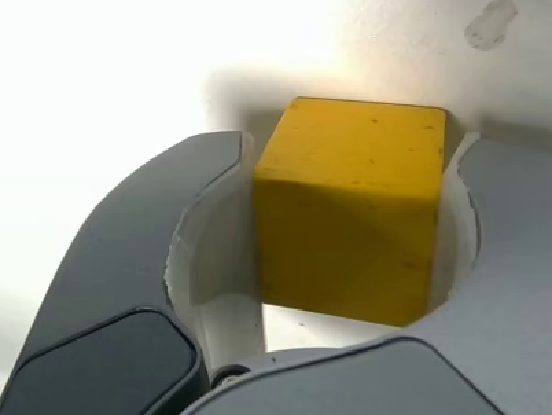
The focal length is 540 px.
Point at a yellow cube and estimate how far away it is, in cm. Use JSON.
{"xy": [352, 208], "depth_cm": 11.0}
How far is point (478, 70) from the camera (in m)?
0.130
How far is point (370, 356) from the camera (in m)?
0.061
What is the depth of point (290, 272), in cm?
12.2
